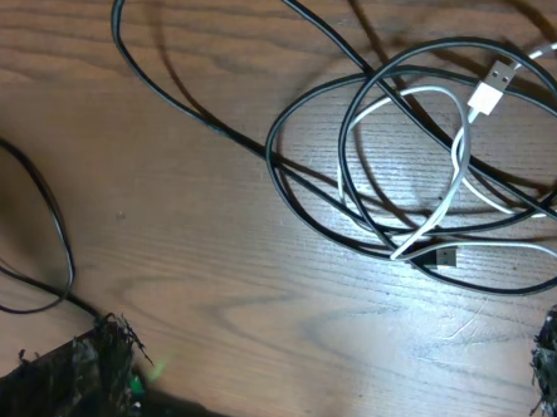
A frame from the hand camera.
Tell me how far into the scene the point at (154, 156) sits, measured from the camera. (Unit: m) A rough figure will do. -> 0.34 metres
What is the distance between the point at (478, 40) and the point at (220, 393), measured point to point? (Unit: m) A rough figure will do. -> 0.43 metres
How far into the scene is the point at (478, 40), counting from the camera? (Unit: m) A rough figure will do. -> 0.20 metres
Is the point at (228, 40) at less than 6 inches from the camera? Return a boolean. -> false
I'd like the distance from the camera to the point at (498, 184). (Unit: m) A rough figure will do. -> 0.23 metres
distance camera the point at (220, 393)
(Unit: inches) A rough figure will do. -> 18 inches
